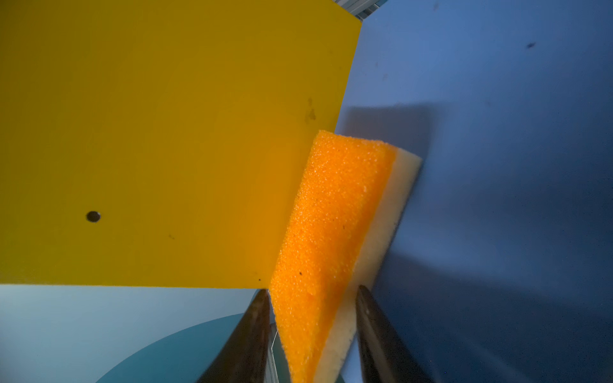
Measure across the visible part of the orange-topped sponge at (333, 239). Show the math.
True size ~ 11.5 cm
Edge pixels: (287, 358), (372, 140)
Size in the image = sqrt((372 - 287)**2 + (358 - 140)**2) = 234 px
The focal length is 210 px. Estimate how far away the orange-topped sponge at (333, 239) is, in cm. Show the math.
Depth = focal length * true size / size in the image = 210 * 11.5 / 234 = 10.3 cm
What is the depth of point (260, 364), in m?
0.081
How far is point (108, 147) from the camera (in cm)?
11.4
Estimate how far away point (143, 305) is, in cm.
44.5
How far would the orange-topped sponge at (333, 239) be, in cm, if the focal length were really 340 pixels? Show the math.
Depth = focal length * true size / size in the image = 340 * 11.5 / 234 = 16.7 cm
